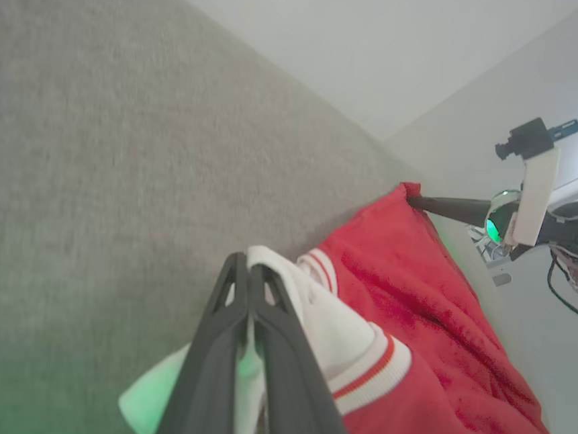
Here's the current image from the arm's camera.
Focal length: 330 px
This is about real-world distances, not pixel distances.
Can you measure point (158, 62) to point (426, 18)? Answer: Around 51.1 centimeters.
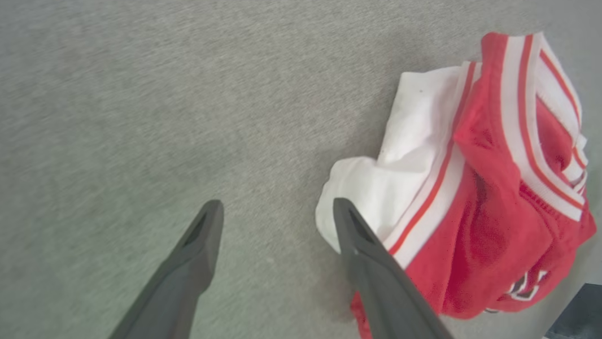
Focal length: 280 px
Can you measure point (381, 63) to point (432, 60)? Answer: Around 5.4 centimeters.
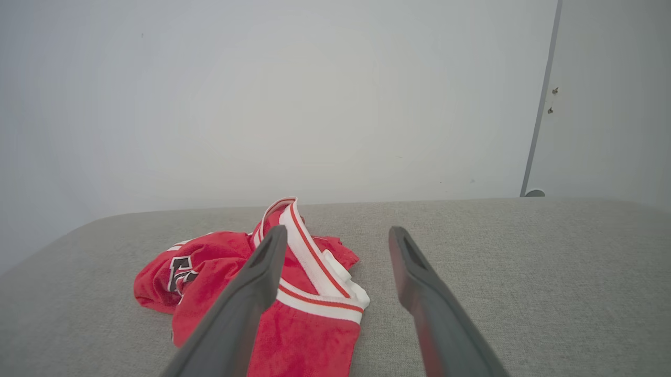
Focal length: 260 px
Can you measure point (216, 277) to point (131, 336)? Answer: Around 12.5 centimeters.
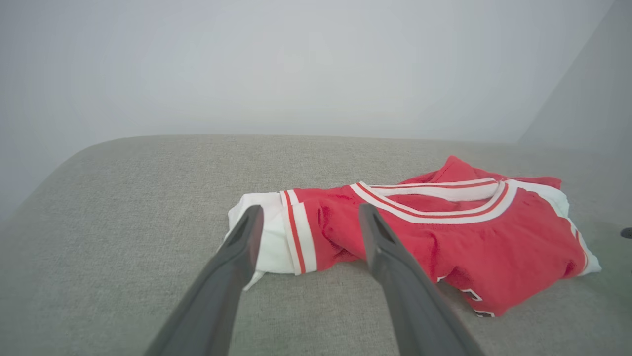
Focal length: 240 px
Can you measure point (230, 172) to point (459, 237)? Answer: Around 25.7 centimeters.
